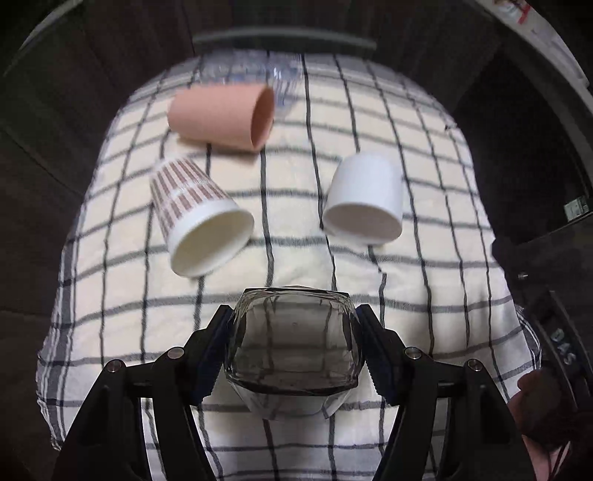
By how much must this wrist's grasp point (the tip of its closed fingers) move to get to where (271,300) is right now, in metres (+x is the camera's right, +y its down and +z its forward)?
(-0.010, -0.012, -0.026)

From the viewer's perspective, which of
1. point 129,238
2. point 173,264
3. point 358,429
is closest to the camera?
point 173,264

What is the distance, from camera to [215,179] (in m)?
0.220

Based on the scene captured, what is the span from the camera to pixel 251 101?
0.548ft

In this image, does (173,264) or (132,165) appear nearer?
(173,264)

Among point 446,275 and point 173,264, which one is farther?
point 446,275

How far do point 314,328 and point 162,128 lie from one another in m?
0.301

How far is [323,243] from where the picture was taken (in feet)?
0.684

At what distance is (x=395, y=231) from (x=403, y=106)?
0.261 metres

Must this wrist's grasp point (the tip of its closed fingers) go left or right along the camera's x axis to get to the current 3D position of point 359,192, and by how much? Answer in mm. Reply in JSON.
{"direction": "right", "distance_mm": 47}

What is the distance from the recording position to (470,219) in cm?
23.6

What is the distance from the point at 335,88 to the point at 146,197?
0.981ft

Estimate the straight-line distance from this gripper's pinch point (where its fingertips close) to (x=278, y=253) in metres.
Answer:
0.081

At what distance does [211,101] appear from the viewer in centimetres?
17.2

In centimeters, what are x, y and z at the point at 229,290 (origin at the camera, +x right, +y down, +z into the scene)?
(-5.6, 3.4, 19.1)

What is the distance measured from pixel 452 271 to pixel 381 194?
14.5 cm

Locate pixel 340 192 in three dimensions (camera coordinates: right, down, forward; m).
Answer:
(0.035, -0.045, 0.168)

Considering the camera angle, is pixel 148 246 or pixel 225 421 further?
pixel 148 246

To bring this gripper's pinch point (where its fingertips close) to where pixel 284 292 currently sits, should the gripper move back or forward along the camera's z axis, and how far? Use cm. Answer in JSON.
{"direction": "back", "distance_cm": 2.2}

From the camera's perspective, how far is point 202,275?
191mm

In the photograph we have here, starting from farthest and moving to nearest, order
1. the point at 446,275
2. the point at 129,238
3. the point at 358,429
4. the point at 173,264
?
the point at 446,275
the point at 129,238
the point at 358,429
the point at 173,264

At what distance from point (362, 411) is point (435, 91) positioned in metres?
0.998

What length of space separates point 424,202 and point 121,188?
361 mm

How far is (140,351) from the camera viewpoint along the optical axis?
0.165 meters

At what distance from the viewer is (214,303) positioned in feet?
0.610

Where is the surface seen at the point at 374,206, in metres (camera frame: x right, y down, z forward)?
(0.056, -0.032, 0.151)

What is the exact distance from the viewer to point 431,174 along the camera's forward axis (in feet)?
0.811
